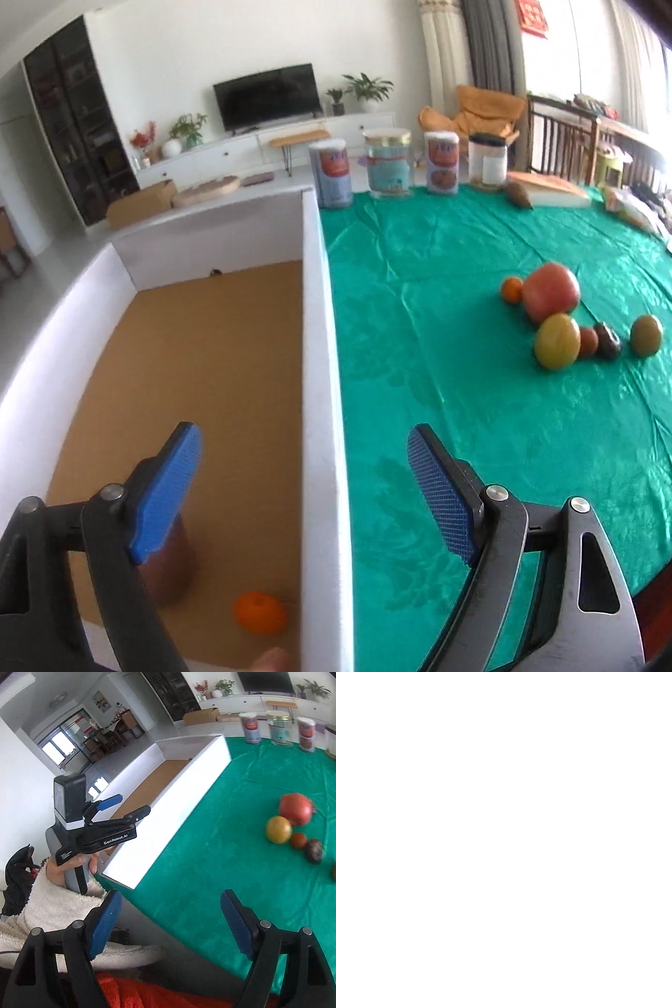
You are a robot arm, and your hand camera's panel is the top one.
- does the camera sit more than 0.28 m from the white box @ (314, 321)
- nope
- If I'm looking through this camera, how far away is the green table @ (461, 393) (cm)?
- Somewhere near 24.8 cm.
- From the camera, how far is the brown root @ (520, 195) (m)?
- Somewhere near 0.477 m.
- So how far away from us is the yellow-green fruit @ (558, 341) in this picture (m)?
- It's roughly 0.225 m from the lens.
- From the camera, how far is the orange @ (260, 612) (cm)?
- The depth is 12.3 cm.
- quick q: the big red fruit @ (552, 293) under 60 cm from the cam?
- yep
